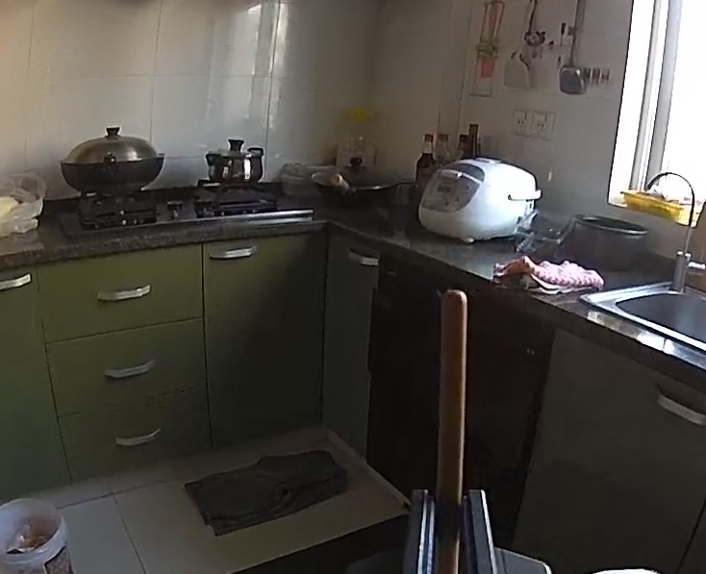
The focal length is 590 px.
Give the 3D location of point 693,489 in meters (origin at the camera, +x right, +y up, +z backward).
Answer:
(0.568, -0.333, -0.832)

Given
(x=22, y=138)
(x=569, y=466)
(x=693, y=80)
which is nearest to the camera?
(x=569, y=466)

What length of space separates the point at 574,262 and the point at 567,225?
121 millimetres

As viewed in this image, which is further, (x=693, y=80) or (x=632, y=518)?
(x=693, y=80)

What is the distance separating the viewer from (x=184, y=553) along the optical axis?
1.46m

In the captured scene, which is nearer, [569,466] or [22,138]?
[569,466]

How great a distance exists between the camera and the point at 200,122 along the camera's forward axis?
80.57 inches

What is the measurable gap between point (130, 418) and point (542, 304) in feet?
3.94

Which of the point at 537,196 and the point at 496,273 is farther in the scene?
the point at 537,196

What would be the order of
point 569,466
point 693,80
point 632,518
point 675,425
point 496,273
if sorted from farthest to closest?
point 693,80 > point 496,273 > point 569,466 > point 632,518 > point 675,425

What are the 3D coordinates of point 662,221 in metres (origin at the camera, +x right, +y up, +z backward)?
(0.816, 0.196, -1.429)

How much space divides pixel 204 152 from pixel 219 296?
2.217 ft

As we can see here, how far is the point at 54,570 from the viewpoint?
1187 millimetres

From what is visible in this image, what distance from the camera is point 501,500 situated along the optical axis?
1265 mm

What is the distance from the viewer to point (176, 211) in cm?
171.9

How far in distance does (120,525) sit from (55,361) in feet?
1.67

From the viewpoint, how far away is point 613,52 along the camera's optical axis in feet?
4.94

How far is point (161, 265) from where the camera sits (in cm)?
156.3

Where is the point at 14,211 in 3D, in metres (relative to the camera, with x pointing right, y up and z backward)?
(-0.990, 0.248, -1.520)

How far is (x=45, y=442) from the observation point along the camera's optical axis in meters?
1.50

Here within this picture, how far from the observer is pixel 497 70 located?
1.88 meters

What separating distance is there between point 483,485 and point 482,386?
25.1 cm

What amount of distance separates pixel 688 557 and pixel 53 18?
227.1 cm
